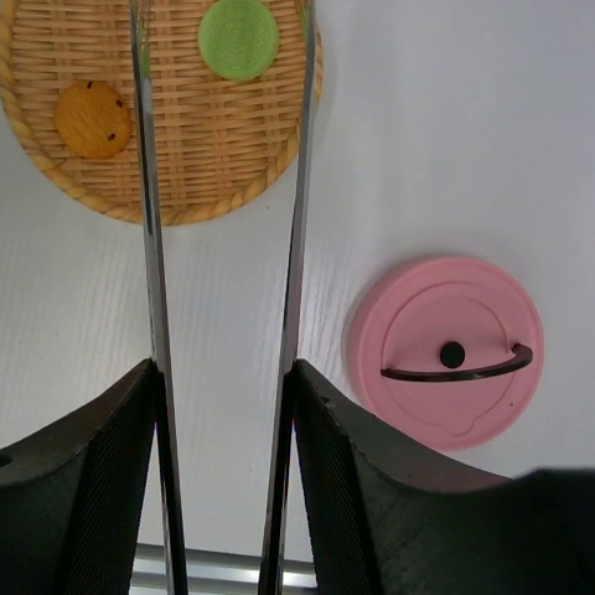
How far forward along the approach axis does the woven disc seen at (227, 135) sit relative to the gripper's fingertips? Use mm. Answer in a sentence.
The remaining forward travel before the fingers are even with the woven disc seen at (227, 135) is 171 mm.
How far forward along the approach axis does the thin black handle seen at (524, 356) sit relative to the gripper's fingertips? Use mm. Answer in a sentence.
The remaining forward travel before the fingers are even with the thin black handle seen at (524, 356) is 69 mm.
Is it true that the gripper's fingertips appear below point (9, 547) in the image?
No.
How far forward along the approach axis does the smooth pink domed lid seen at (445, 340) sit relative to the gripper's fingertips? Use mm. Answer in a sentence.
The remaining forward travel before the fingers are even with the smooth pink domed lid seen at (445, 340) is 91 mm.
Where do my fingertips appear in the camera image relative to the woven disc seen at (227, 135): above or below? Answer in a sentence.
The fingertips appear below the woven disc seen at (227, 135) in the camera image.
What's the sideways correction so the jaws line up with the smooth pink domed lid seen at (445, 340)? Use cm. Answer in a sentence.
Seen from the wrist camera, the smooth pink domed lid seen at (445, 340) is offset from the fingertips by 13.3 cm right.
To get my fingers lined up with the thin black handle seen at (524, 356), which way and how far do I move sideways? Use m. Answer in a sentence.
To line the gripper up with the thin black handle seen at (524, 356), it needs to move 0.167 m right.
